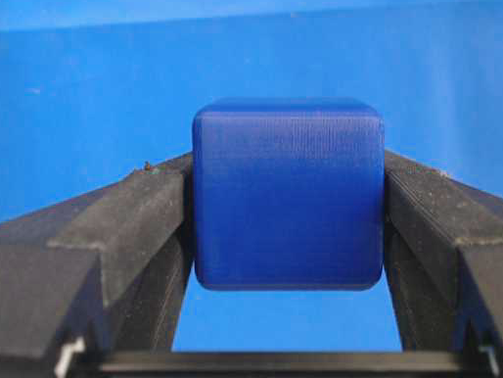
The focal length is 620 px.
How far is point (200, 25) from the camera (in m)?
0.393
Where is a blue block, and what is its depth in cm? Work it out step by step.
Location: (288, 192)
Edges: (193, 194), (384, 194)
Apparent size = 384 - 193 = 191 px
True size: about 4.0 cm
Distance = focal length * true size / apparent size = 620 * 4.0 / 191 = 13.0 cm
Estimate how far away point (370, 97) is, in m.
0.394
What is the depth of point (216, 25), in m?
0.392
